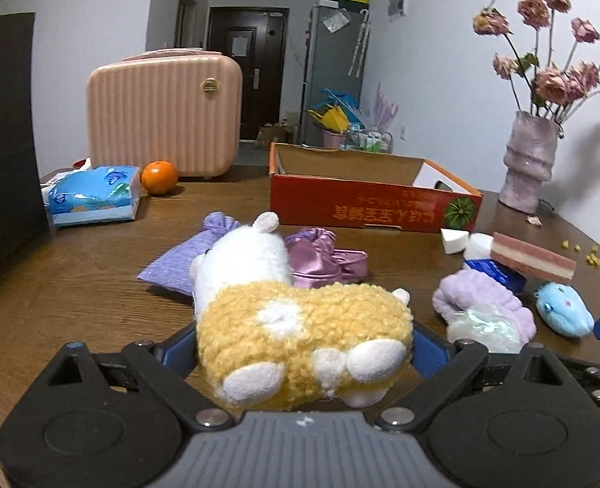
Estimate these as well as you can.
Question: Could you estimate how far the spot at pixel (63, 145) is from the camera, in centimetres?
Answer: 236.1 cm

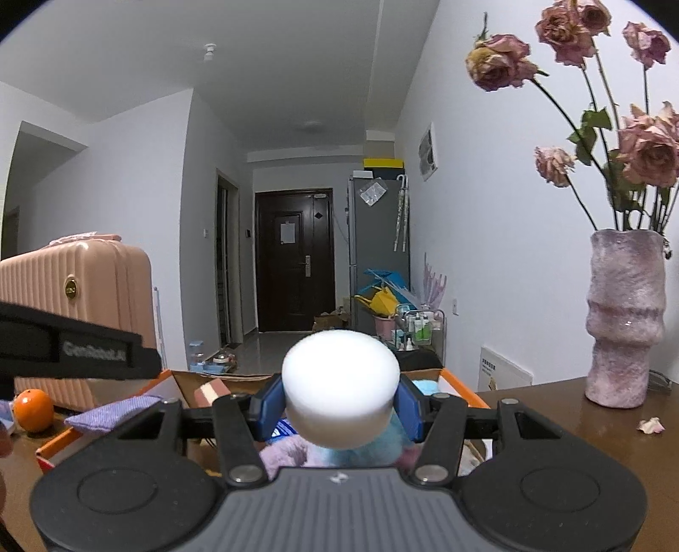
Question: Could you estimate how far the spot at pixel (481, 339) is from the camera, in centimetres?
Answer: 134.7 cm

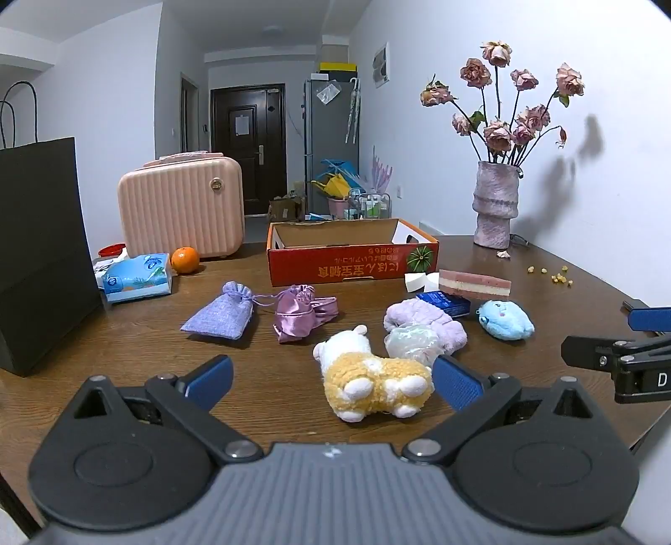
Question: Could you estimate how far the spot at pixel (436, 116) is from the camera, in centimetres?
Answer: 146.0 cm

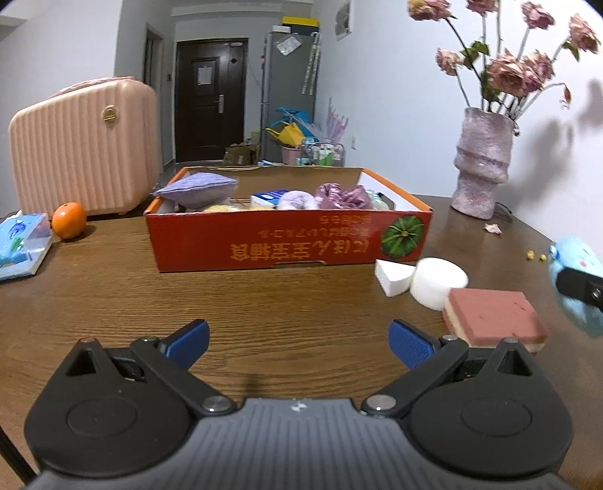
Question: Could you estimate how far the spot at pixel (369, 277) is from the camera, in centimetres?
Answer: 31.3 cm

